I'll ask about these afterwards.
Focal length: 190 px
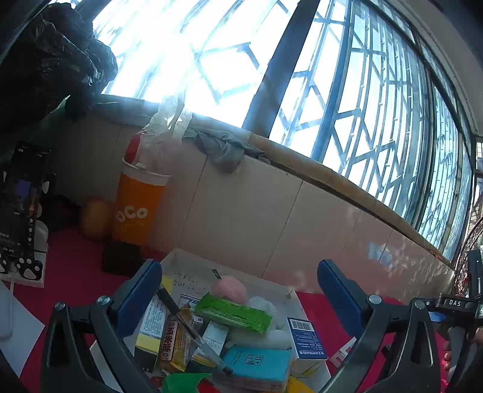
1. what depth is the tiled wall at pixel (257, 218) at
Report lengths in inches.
15 inches
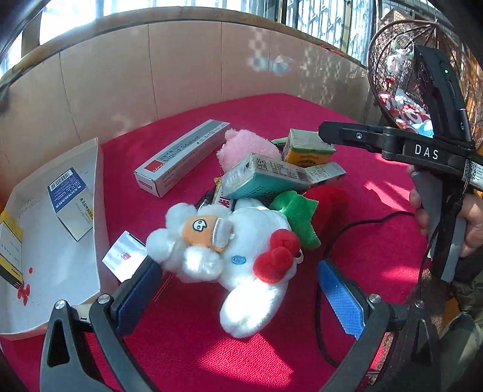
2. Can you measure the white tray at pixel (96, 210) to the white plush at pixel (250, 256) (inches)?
6 inches
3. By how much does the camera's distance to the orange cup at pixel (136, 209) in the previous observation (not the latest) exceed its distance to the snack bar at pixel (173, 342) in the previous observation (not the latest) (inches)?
5 inches
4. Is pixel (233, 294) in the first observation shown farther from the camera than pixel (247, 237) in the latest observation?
yes
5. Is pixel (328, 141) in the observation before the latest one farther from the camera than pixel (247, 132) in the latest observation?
yes
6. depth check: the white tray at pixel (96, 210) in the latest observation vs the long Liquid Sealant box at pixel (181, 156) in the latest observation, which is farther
the long Liquid Sealant box
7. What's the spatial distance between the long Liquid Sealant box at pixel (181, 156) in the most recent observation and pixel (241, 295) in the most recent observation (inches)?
7 inches
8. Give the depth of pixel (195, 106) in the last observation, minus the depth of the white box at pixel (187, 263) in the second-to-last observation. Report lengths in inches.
4 inches
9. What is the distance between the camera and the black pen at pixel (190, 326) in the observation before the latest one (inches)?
6 inches
